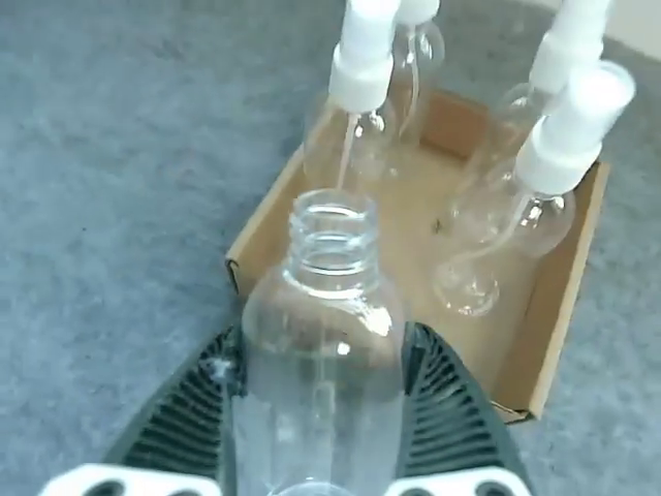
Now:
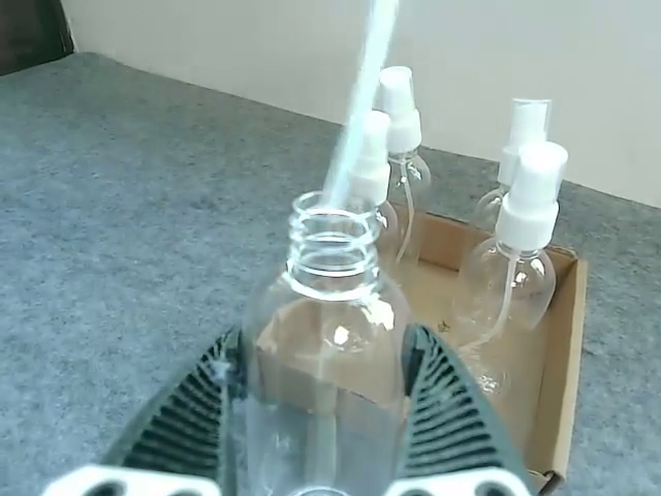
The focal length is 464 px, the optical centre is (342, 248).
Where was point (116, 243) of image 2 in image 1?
[67, 104]
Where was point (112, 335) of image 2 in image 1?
[75, 225]
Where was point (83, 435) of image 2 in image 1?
[56, 338]
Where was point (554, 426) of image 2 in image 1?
[536, 358]
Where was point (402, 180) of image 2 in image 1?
[408, 59]
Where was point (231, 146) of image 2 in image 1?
out of view
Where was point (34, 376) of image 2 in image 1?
out of view
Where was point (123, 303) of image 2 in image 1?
[84, 184]
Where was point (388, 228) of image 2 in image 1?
[386, 130]
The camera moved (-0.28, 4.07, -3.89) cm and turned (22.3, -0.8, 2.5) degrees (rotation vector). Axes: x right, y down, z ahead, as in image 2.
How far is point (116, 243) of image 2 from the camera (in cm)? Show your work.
Same point in image 1: (67, 104)
Lens distortion: small
Without the rotation = (67, 104) rotated by (-22.3, 0.8, -2.5) degrees = (84, 301)
Disparity in y = 301 − 243 = 58 px
Pixels from centre = 301 − 248 = 53 px
Depth = (focal length × move down − pixels from centre × move ahead) ÷ disparity = (464 × 4.07 − 53 × (-3.89)) ÷ 58 = (1888.48 − (-206.17)) ÷ 58 = 2094.65 ÷ 58 = 36.1 cm
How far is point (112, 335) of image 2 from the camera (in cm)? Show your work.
Same point in image 1: (75, 225)
Lens distortion: small
Without the rotation = (75, 225) rotated by (-22.3, 0.8, -2.5) degrees = (70, 424)
Disparity in y = 424 − 335 = 89 px
Pixels from centre = 424 − 248 = 176 px
Depth = (focal length × move down − pixels from centre × move ahead) ÷ disparity = (464 × 4.07 − 176 × (-3.89)) ÷ 89 = (1888.48 − (-684.64)) ÷ 89 = 2573.12 ÷ 89 = 28.9 cm
